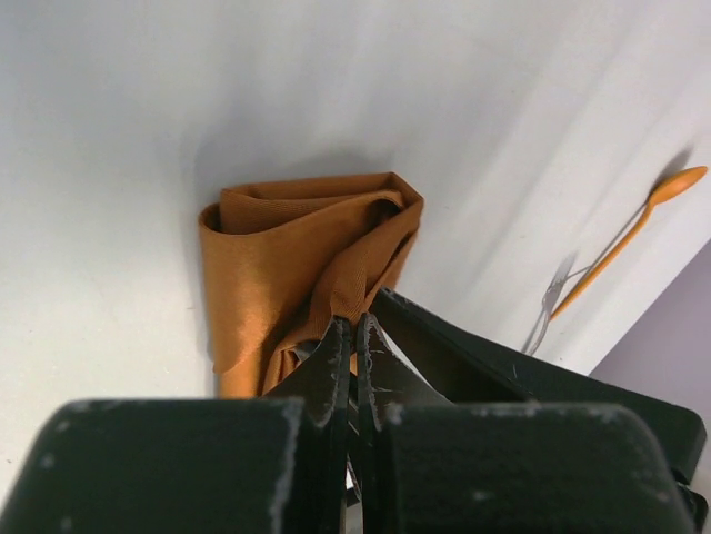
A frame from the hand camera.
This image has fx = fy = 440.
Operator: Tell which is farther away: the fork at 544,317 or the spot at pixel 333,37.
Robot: fork at 544,317
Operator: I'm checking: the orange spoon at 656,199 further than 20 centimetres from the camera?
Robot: Yes.
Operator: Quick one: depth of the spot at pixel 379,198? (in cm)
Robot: 16.2
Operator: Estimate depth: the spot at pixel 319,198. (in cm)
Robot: 15.1
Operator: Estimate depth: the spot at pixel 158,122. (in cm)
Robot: 11.8
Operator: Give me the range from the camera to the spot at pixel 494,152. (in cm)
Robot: 21.0
